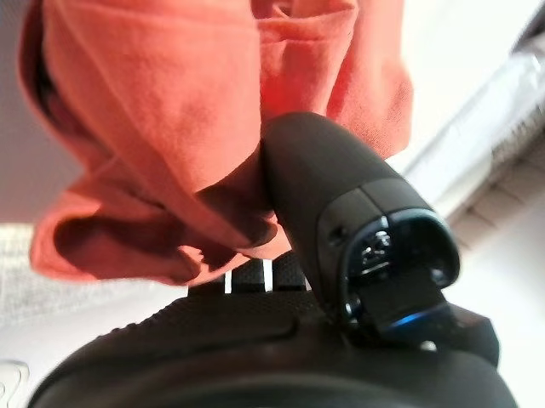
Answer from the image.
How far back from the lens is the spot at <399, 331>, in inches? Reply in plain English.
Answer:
Roughly 1.9 inches from the viewpoint.
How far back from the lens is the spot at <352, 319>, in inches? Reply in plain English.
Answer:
Roughly 2.1 inches from the viewpoint.
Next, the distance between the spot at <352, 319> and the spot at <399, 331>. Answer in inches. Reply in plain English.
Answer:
It's about 0.3 inches.
